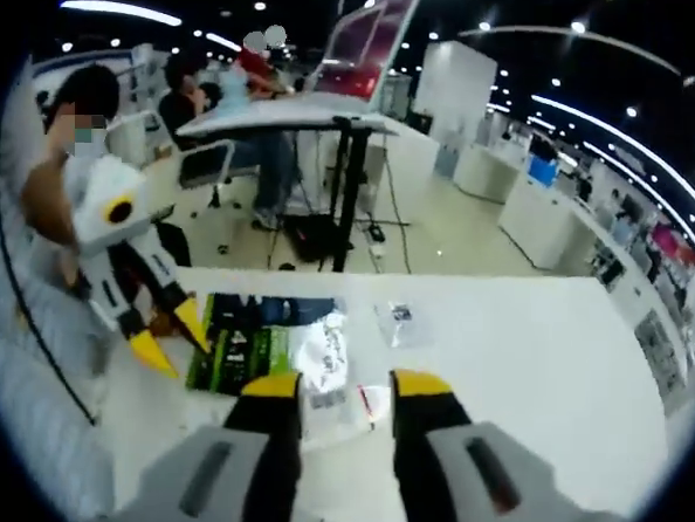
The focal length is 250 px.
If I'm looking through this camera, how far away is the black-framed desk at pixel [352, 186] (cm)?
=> 55.8
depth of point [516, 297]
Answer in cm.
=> 34.6
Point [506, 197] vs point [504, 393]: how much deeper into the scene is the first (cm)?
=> 284.1
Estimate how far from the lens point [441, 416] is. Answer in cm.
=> 6.0
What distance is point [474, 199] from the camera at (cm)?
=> 294.8
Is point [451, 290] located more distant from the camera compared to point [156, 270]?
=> yes
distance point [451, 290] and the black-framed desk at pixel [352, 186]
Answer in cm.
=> 34.3
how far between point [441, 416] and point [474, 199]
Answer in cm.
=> 346.7
